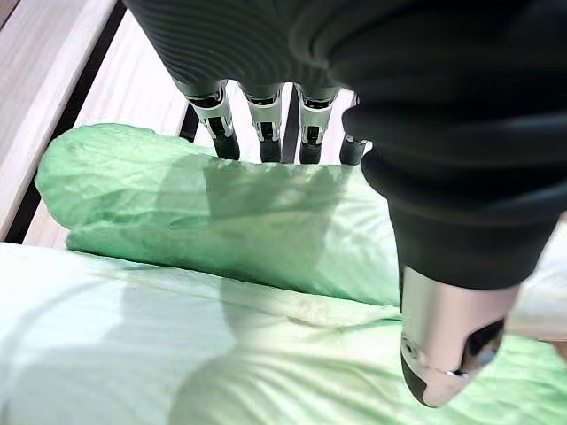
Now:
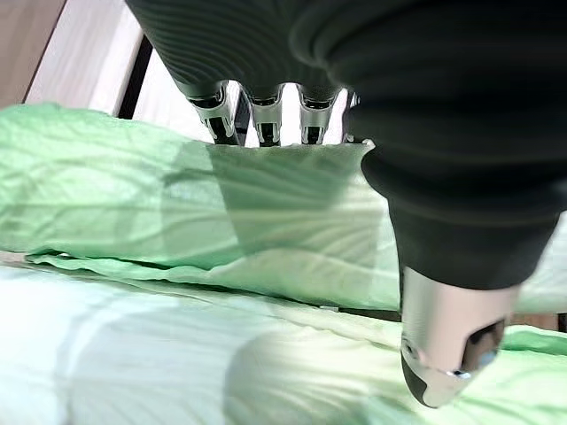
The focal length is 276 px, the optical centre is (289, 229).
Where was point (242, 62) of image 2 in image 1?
on the gripper
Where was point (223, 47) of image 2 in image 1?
on the gripper
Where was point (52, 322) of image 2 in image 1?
out of view
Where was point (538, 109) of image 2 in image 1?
on the gripper
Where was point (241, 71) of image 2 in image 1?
on the gripper
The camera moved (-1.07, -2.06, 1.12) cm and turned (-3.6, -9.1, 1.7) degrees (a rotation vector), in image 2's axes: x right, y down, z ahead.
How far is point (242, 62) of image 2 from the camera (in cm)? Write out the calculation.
Match in image 1: it moves with the camera, so can't triangulate
Estimated depth ≈ 7.8 cm
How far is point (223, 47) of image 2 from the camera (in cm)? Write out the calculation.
Match in image 1: it moves with the camera, so can't triangulate
Estimated depth ≈ 7.2 cm
